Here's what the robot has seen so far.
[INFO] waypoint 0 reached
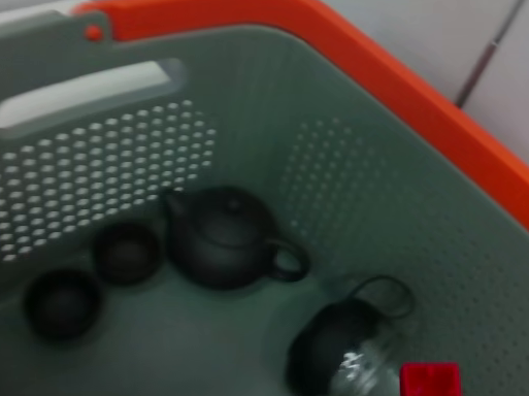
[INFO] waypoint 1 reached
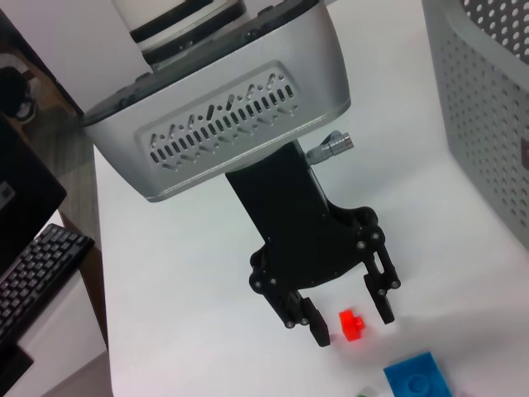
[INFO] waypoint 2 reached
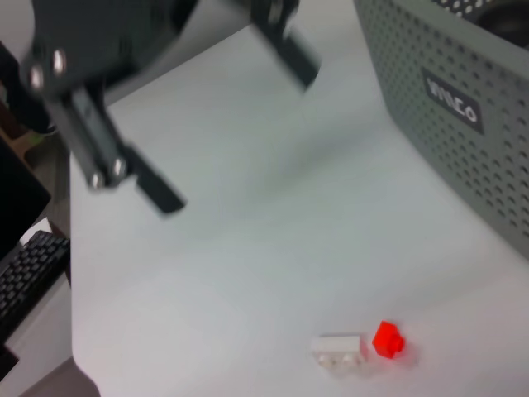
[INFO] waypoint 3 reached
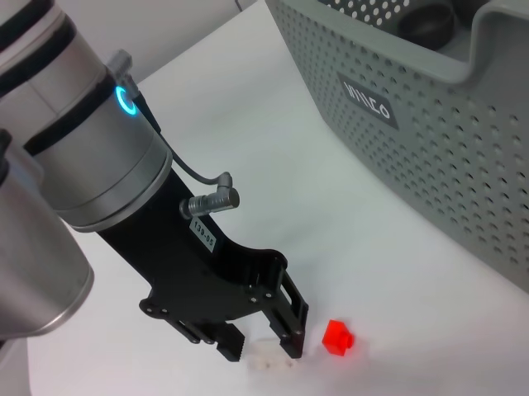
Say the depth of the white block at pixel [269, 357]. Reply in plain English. The photo places the white block at pixel [269, 357] at a depth of 12.7 inches.
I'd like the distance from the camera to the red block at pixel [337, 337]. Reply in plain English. From where the picture was taken, the red block at pixel [337, 337] is about 11.7 inches away.
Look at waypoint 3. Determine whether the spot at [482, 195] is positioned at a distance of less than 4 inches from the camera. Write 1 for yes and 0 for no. 0
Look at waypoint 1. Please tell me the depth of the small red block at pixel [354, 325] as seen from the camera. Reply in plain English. The camera depth at the small red block at pixel [354, 325] is 13.4 inches.
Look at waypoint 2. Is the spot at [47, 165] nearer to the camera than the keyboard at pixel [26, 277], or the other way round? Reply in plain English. Of the keyboard at pixel [26, 277] and the spot at [47, 165], the shallower in depth is the keyboard at pixel [26, 277].
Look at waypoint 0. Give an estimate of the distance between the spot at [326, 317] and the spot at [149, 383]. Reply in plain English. Between the spot at [326, 317] and the spot at [149, 383], the distance is 4.9 inches.
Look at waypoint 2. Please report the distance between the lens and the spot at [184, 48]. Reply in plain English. The distance between the camera and the spot at [184, 48] comes out to 28.1 inches.
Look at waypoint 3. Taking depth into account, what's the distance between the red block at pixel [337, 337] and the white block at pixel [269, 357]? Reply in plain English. distance from the red block at pixel [337, 337] to the white block at pixel [269, 357] is roughly 2.0 inches
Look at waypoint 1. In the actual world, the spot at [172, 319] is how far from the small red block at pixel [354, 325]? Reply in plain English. The spot at [172, 319] and the small red block at pixel [354, 325] are 6.2 inches apart.
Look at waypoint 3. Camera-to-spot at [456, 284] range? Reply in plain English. The distance between the camera and the spot at [456, 284] comes out to 11.9 inches.
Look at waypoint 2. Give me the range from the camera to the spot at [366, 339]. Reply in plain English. The spot at [366, 339] sits 12.3 inches from the camera.
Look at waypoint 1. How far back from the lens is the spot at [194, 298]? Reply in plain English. The distance between the lens and the spot at [194, 298] is 16.6 inches.
